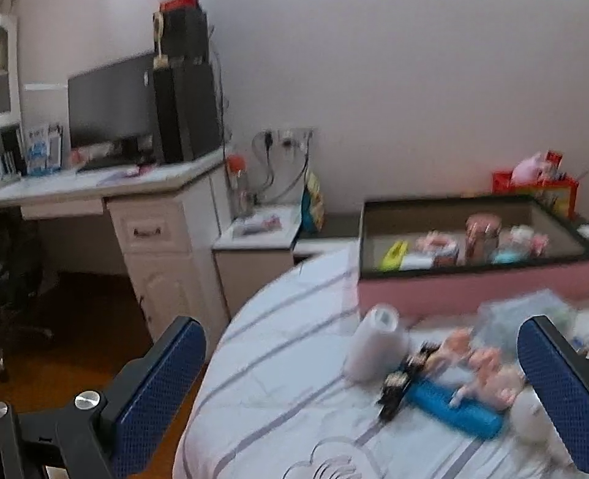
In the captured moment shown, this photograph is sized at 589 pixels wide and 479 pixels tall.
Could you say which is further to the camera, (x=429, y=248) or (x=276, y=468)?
(x=429, y=248)

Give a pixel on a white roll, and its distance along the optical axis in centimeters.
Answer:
(376, 348), 28.4 centimeters

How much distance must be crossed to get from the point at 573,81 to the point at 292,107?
1.220 metres

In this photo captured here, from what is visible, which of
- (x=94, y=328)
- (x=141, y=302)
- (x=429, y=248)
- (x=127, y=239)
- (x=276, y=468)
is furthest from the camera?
(x=94, y=328)

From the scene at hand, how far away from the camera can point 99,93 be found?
142.6cm

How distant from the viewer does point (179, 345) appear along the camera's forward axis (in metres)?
0.099

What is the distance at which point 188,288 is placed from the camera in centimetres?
124.8

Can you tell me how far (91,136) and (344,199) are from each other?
1.187 metres

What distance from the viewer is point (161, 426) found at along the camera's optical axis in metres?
0.084

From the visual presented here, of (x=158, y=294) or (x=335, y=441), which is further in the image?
(x=158, y=294)

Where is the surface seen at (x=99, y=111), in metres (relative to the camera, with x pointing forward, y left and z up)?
(1.453, 0.891, 0.537)

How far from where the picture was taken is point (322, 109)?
143.9 centimetres

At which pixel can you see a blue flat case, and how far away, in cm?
(449, 414), 23.3 cm

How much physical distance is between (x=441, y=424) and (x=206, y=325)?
1.155m

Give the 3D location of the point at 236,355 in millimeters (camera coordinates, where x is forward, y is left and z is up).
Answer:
(348, 58, -110)

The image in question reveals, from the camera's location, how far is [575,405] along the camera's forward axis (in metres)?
0.064

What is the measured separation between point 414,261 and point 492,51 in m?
1.268

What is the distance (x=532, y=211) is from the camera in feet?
1.646

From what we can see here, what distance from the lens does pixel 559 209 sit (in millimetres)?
1196
